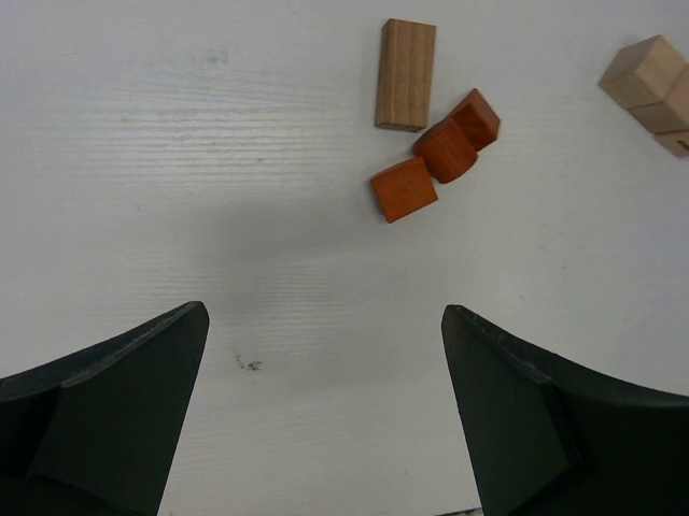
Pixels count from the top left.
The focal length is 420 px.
<question>Is the reddish-brown cube located at (403, 187) the wrong answer to 'which is more to the right in this image, the reddish-brown cube located at (403, 187) or the tan block located at (644, 70)?'</question>
<answer>yes</answer>
<question>Turn this photo 90° to the right: does the tan block located at (644, 70) end up below or above the reddish-brown cube located at (403, 187)?</question>
<answer>below</answer>
